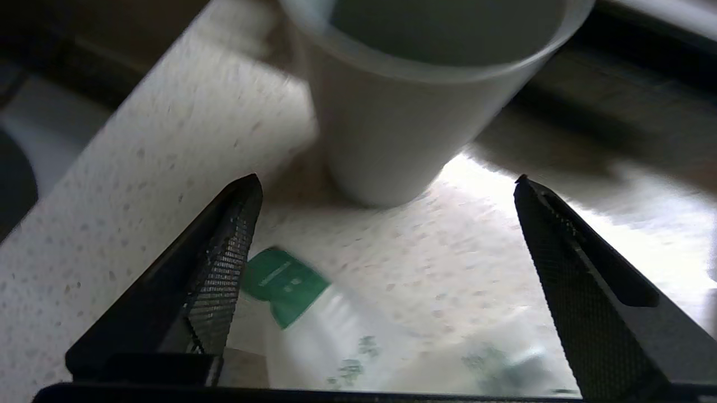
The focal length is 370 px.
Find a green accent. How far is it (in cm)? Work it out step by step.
Pixel: (280, 280)
Opposite edges: (255, 256), (307, 308)
Size in the image = √((307 - 255)² + (308 - 256)²) = 74 px
Actual size ≈ 2.8 cm
Depth = focal length · actual size / size in the image = 370 · 2.8 / 74 = 14.0 cm
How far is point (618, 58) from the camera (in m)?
0.15
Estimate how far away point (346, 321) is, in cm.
13.8
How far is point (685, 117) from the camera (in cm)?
15.8
